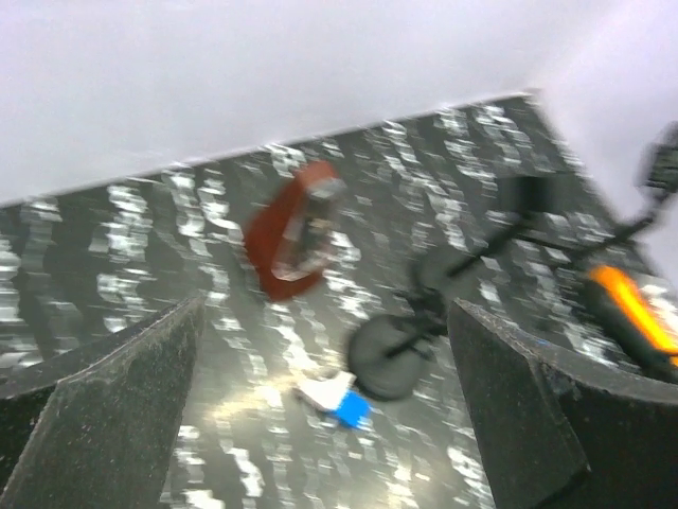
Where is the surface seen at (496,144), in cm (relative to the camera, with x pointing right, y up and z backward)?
(32.2, 22.0, -80.4)

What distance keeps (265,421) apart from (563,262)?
0.572 metres

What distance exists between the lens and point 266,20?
450mm

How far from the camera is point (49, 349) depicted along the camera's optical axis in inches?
17.69

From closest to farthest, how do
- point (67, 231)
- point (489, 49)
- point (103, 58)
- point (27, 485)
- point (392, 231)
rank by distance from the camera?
1. point (27, 485)
2. point (103, 58)
3. point (67, 231)
4. point (392, 231)
5. point (489, 49)

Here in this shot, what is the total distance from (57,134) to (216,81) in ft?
0.608

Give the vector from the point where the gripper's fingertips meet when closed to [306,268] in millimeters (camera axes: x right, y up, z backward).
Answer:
(-28, 5, -356)

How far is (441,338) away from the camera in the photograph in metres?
0.594

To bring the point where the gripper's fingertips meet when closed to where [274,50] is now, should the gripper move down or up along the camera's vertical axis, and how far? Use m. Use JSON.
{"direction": "up", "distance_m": 0.265}

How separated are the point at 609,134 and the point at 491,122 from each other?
0.231 metres

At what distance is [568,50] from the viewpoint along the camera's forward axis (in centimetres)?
82.2

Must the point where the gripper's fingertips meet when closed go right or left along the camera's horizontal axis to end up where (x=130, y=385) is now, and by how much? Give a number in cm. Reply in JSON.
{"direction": "left", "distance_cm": 4.4}

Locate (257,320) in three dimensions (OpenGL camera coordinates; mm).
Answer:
(-93, -80, -530)

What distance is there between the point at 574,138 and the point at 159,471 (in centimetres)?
99.0

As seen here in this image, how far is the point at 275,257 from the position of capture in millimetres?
478

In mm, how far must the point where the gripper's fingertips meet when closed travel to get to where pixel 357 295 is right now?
438

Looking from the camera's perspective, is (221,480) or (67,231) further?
(67,231)

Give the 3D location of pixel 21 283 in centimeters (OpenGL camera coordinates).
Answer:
(-35.3, -2.9, -46.8)

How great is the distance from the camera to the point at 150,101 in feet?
1.553

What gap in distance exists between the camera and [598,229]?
31.05 inches

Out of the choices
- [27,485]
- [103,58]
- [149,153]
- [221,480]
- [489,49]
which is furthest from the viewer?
[489,49]

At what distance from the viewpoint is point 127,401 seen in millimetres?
94

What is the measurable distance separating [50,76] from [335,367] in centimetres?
43.9

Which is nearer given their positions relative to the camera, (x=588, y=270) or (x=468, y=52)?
(x=468, y=52)

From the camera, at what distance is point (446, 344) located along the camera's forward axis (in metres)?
0.593

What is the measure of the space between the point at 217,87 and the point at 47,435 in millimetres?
502

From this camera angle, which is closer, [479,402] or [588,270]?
[479,402]
